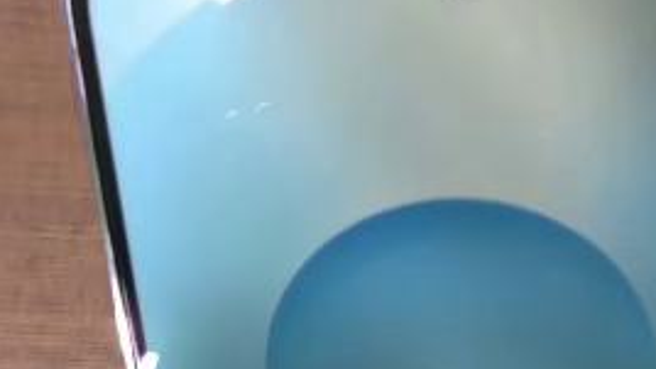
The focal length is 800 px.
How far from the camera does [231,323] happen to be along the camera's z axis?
0.082m

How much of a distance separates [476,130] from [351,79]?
0.012 meters

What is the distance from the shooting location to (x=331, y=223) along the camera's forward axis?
0.254ft

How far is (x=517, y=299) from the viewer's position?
7.7cm

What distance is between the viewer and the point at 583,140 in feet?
0.231

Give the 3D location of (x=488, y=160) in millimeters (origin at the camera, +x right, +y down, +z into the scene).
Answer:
(15, -2, 73)

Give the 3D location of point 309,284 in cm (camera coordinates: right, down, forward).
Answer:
(-0.2, 1.0, 8.0)

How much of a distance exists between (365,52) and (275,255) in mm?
22

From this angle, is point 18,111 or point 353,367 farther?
point 18,111

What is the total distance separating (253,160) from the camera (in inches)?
3.00

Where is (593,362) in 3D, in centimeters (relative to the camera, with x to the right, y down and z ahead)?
(2.7, 1.8, 7.8)

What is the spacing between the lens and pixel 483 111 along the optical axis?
7.2 centimetres

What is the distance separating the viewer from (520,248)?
0.075m

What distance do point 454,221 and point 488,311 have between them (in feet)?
0.034

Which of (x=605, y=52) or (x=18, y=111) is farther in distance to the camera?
(x=18, y=111)

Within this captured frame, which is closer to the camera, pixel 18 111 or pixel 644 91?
pixel 644 91

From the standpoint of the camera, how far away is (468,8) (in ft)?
0.226

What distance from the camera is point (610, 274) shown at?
0.244 feet
